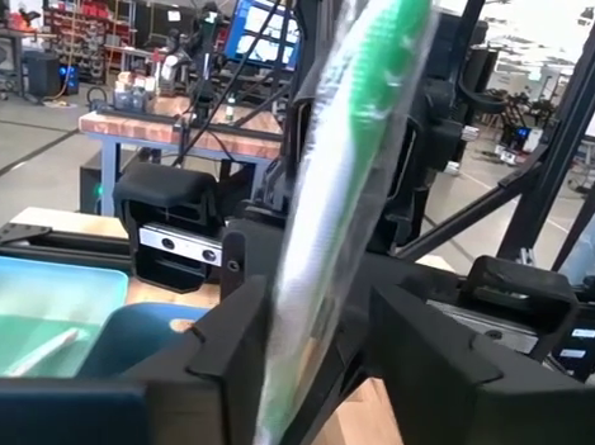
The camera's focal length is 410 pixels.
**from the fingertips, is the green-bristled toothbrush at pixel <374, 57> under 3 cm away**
No

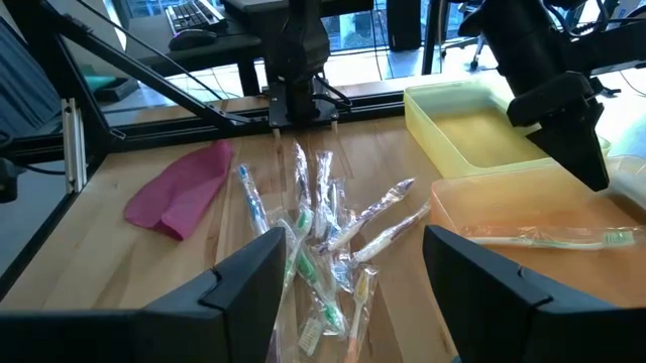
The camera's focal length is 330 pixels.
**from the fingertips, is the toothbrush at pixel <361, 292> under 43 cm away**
Yes

